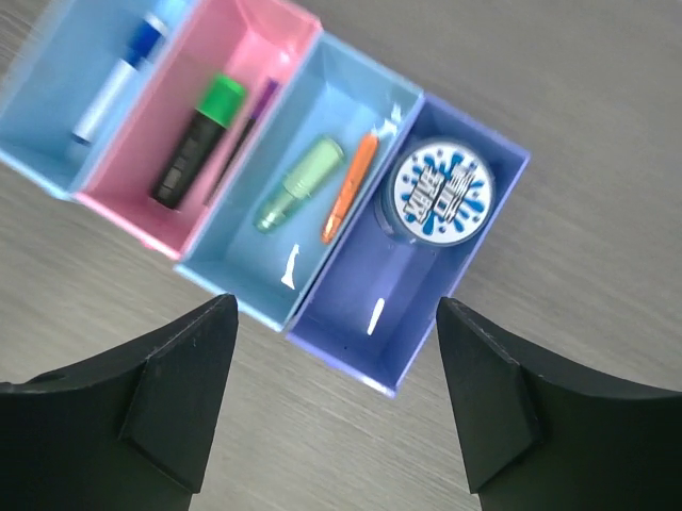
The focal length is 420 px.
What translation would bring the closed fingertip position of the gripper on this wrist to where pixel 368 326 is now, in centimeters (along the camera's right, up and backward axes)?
(2.2, -3.6, -16.7)

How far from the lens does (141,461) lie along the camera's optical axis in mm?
80

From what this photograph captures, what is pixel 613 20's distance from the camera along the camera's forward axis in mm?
318

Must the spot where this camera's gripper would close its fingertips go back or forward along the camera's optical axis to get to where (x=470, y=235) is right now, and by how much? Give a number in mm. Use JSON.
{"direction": "forward", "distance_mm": 96}

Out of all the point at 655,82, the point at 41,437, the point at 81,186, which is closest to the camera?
the point at 41,437

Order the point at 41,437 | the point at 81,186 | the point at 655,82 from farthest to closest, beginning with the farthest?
the point at 655,82
the point at 81,186
the point at 41,437

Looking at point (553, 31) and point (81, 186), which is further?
point (553, 31)

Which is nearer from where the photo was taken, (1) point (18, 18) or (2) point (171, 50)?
(2) point (171, 50)

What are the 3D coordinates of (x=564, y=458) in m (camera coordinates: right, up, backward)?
(0.034, -0.031, -0.063)

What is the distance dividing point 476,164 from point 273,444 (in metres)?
0.25

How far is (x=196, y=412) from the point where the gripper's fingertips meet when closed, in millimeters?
58

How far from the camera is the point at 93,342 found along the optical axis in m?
0.32

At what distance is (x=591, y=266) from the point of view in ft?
1.04

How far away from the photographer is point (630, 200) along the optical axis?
0.32 meters

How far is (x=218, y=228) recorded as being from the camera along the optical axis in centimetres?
27.2

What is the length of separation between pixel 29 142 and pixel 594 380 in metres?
0.35

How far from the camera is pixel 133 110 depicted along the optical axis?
249mm

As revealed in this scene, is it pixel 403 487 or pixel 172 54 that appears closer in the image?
pixel 172 54

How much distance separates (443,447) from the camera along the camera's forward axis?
31.8 centimetres

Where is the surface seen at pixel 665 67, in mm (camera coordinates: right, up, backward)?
(248, 144, -318)

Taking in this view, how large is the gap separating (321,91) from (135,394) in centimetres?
27.9

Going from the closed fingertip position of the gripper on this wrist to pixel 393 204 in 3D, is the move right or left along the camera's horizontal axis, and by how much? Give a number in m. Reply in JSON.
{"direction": "right", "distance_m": 0.033}

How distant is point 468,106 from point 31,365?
0.39 metres

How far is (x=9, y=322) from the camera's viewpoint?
0.32 m

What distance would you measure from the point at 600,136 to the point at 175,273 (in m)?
0.34

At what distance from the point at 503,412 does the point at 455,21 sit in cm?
32.0

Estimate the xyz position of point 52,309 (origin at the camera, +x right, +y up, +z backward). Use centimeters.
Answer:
(-22.5, -4.2, -32.1)
